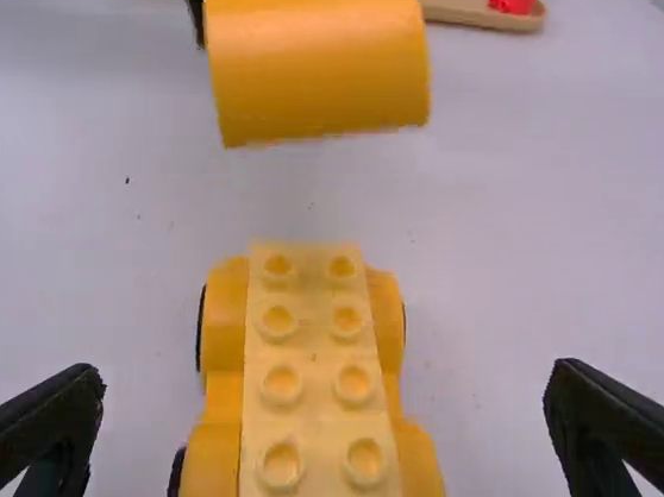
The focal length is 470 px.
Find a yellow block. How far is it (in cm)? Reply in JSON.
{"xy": [315, 33], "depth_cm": 6.9}
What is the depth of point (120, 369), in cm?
14.3
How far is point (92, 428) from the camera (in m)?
0.09
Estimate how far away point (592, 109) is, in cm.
30.7
